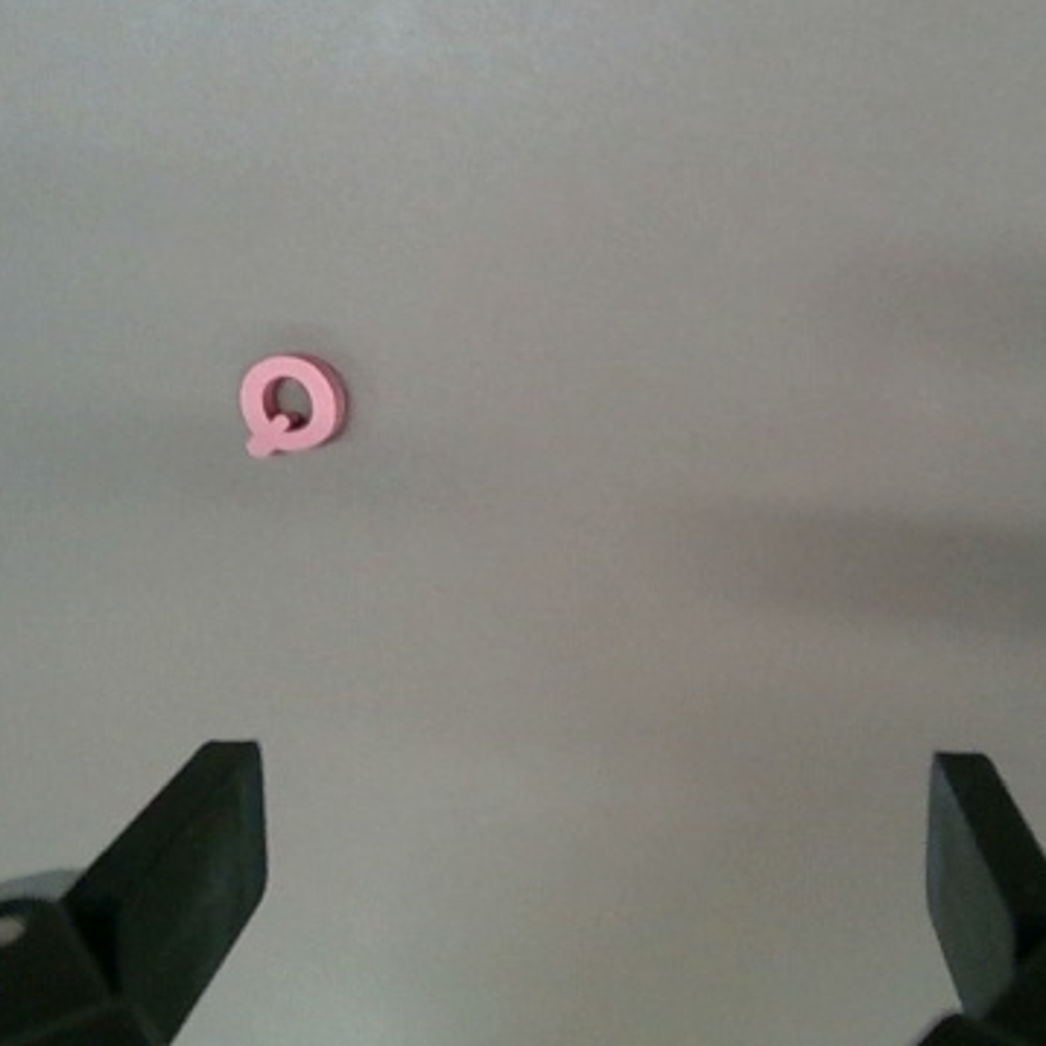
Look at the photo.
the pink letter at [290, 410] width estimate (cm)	3.5
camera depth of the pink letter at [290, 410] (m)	0.372
